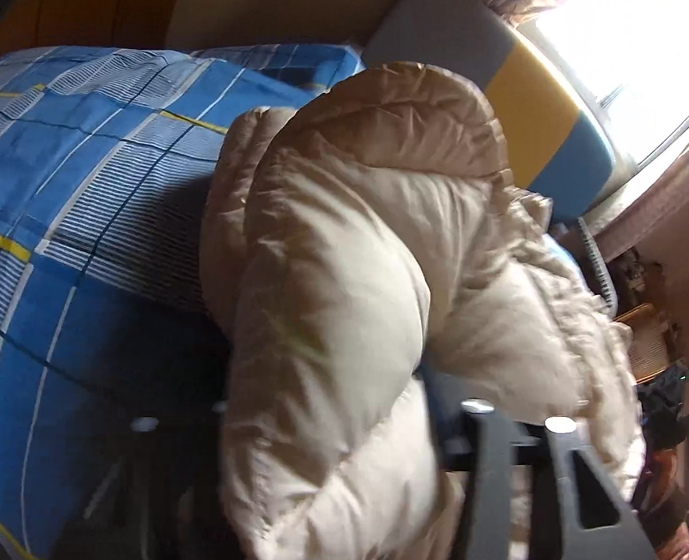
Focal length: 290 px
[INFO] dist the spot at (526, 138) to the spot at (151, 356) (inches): 43
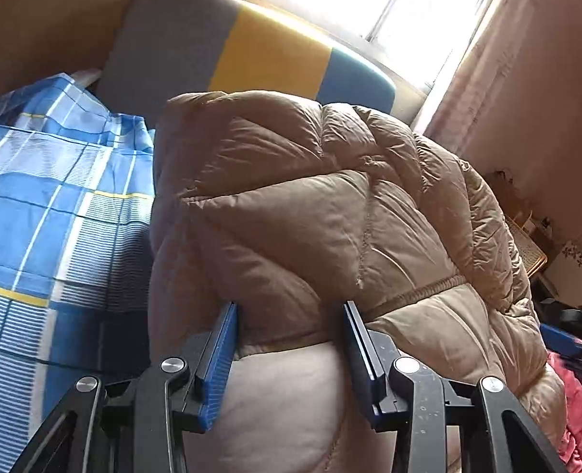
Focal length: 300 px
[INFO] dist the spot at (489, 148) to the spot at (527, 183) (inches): 31
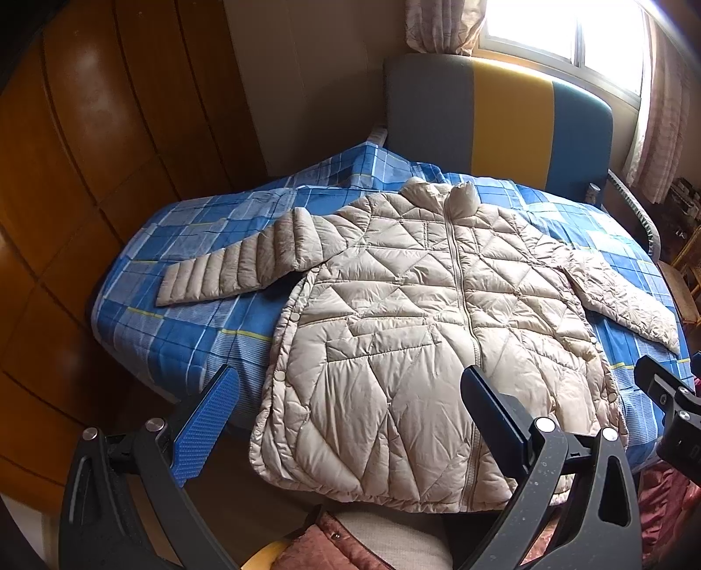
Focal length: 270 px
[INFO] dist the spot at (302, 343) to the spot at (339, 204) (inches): 16
